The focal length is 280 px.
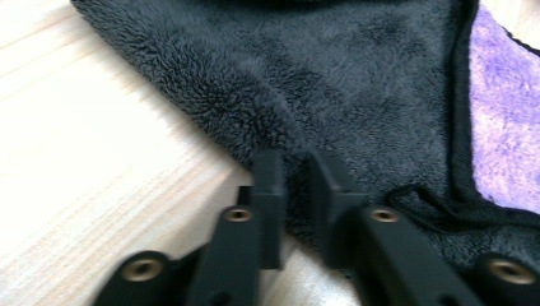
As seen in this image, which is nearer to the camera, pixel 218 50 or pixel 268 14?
pixel 218 50

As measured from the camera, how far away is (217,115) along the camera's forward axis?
0.323 feet

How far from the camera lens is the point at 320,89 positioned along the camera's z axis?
11.6cm

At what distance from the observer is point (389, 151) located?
0.109m

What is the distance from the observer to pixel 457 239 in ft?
0.308

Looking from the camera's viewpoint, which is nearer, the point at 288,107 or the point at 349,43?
the point at 288,107

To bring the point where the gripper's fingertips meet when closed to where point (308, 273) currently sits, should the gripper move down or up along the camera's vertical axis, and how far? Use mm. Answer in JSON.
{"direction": "down", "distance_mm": 38}

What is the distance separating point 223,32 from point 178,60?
32 millimetres

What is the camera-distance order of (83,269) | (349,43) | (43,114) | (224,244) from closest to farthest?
1. (224,244)
2. (83,269)
3. (43,114)
4. (349,43)

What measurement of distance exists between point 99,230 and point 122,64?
0.076 m

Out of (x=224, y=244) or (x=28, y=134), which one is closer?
(x=224, y=244)

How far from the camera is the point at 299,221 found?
3.60 inches

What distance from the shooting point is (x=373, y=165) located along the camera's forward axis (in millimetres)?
103

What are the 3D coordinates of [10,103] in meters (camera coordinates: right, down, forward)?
(-0.107, -0.020, 0.113)

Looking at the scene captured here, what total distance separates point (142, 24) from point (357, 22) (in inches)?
4.22

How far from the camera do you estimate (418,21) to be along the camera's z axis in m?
0.164

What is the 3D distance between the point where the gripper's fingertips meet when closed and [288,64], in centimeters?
4.7

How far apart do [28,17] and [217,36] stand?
9.5cm

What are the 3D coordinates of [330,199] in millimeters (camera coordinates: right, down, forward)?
(16, 13, 75)

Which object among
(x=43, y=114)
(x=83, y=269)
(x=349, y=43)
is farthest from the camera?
(x=349, y=43)

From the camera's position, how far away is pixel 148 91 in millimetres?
125

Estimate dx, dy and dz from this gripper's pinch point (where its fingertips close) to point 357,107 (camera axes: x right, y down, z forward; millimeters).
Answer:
(27, -27, 3)

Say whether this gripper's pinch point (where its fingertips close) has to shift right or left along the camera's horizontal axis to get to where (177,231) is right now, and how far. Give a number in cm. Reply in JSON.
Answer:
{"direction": "left", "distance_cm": 4.4}

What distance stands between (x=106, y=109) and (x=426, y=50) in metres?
0.166

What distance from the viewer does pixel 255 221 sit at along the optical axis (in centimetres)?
6.7

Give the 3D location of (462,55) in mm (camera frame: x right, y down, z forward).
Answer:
(111, -56, 158)
